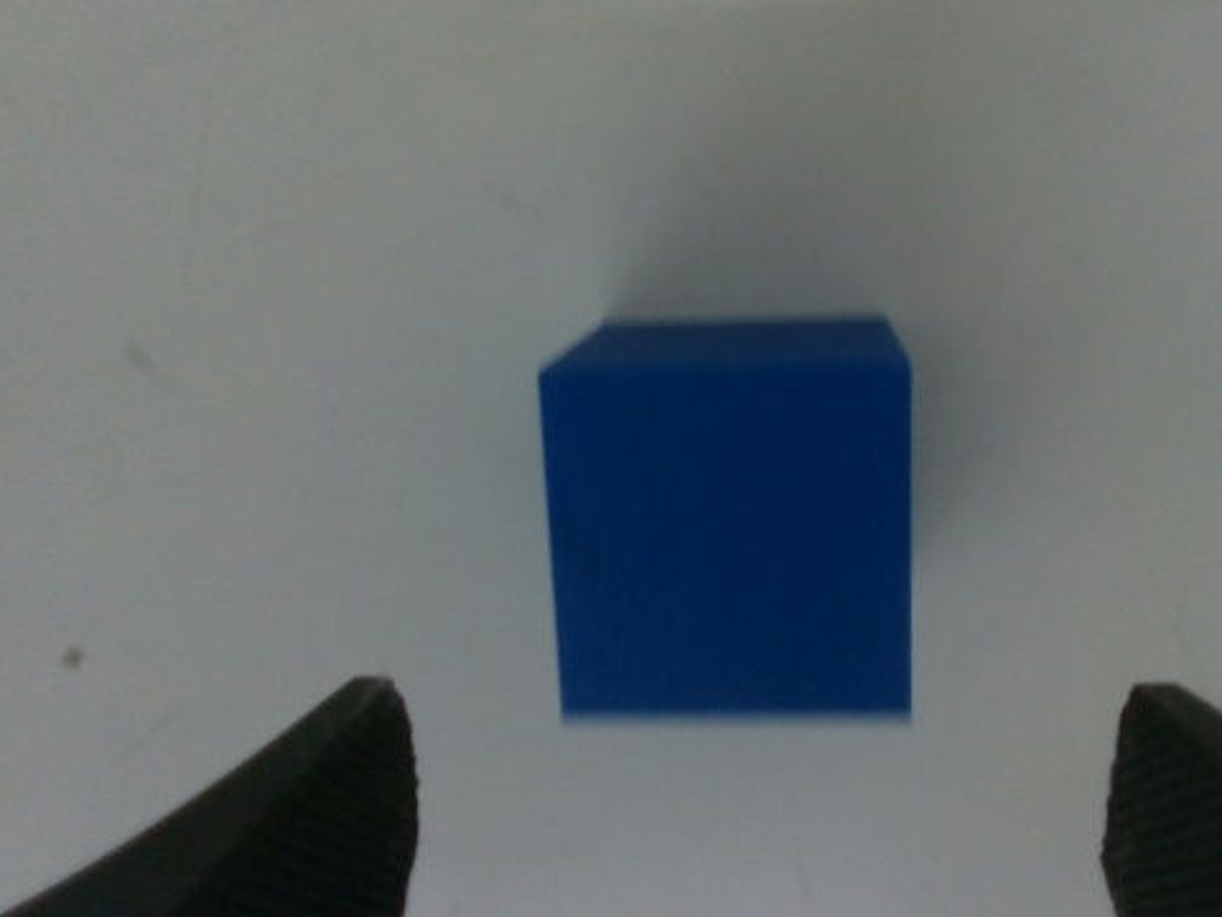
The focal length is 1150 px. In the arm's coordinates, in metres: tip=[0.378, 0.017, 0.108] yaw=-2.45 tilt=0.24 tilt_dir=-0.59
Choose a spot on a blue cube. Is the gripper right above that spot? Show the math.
Blue cube: at (726, 424)
Where the gripper would land: (761, 668)
Error right in the picture ≈ -0.005 m
Error up in the picture ≈ 0.034 m
Picture right, in the arm's axes = (cos(yaw), sin(yaw)) = (cos(-2.45), sin(-2.45)) = (-0.770, -0.638)
Picture up, in the arm's axes = (-sin(yaw), cos(yaw)) = (0.638, -0.770)
Move = error right × picture right + error up × picture up = -0.005 × (-0.770, -0.638) + 0.034 × (0.638, -0.770) = (0.026, -0.023) m
New position = tip + move = (0.378, 0.017) + (0.026, -0.023) = (0.404, -0.006) m
Length of the move = √(0.026² + (-0.023)²) = 0.035 m
Lined up (within 0.02 m)? 0.035 ≥ 0.02, so no
